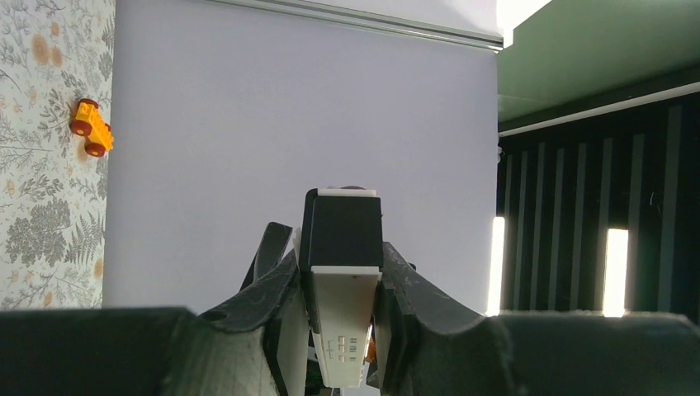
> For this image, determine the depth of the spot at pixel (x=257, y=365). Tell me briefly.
About 0.055 m from the camera.
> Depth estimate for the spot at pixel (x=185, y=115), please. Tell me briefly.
Its depth is about 0.789 m.
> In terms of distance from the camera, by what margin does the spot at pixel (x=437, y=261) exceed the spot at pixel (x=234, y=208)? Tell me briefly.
Close to 0.125 m.
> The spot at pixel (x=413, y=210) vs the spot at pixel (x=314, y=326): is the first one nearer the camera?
Nope.
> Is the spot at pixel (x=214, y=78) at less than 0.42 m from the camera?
Nope.
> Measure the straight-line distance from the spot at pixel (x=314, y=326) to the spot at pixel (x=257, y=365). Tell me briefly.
approx 0.075 m
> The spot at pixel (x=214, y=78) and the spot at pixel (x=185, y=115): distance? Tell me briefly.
That's roughly 0.105 m.
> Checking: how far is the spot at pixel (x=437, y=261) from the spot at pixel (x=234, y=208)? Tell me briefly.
Somewhere around 0.534 m.
